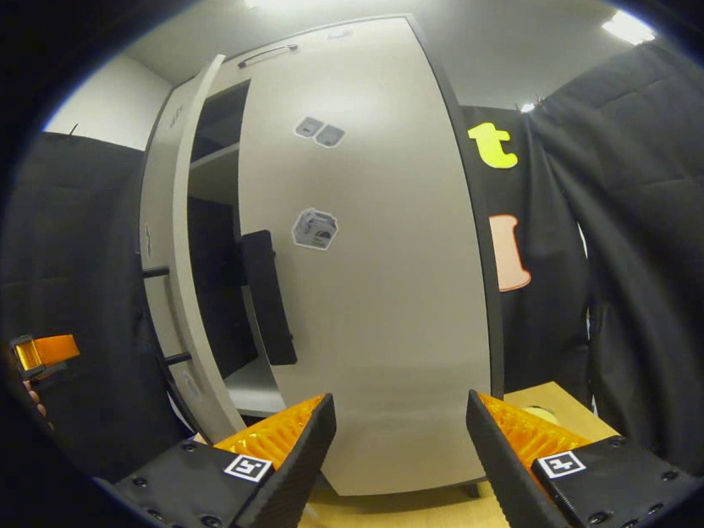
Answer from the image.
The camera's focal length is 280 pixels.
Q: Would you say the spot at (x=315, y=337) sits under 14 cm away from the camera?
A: no
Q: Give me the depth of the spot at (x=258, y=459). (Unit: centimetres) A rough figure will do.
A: 7 cm
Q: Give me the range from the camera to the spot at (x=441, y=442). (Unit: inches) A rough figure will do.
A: 9 in
